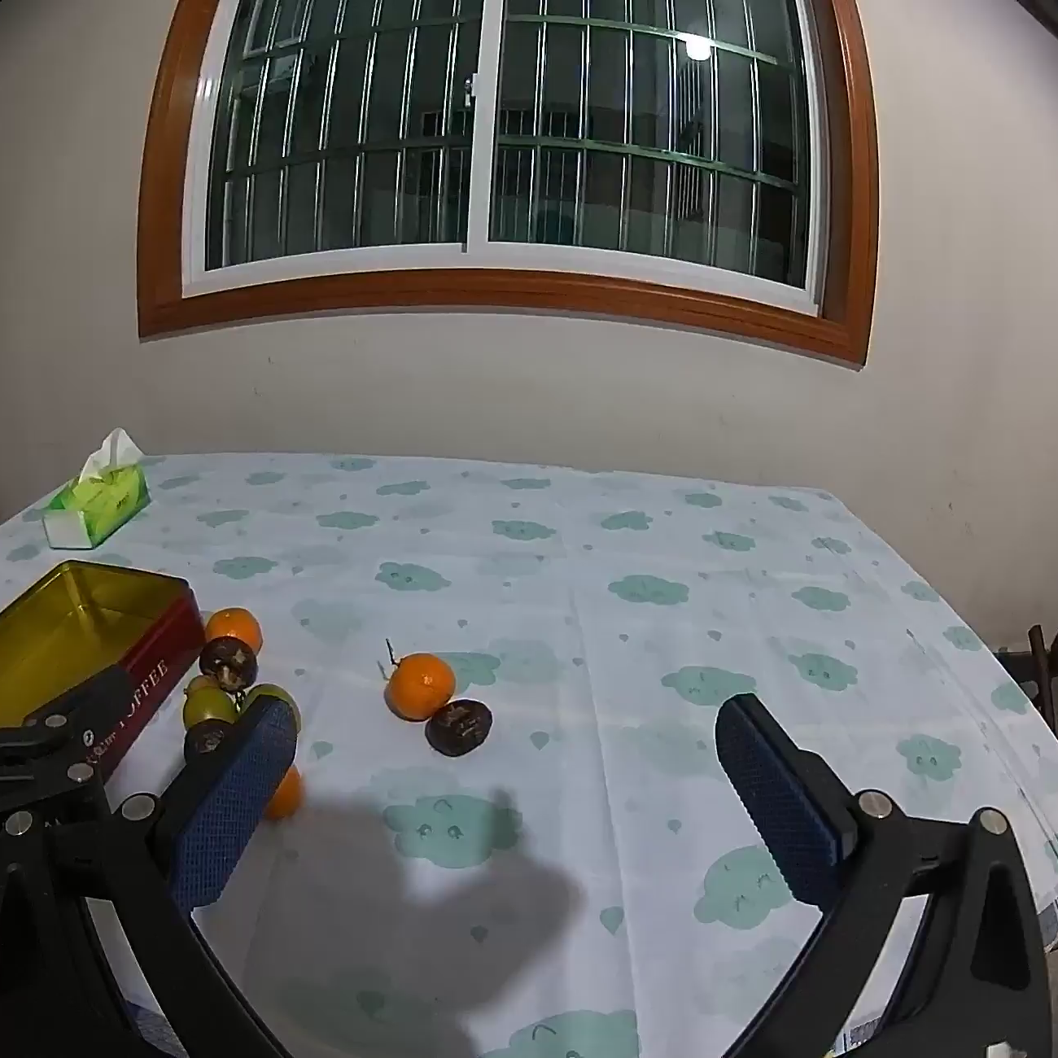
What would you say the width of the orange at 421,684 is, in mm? Around 34 mm across.
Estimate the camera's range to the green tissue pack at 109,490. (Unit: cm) Depth: 46.6 cm.
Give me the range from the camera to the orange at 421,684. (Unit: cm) About 27.3 cm.
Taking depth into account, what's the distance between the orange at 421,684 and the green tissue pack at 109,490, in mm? Straight line: 500 mm.
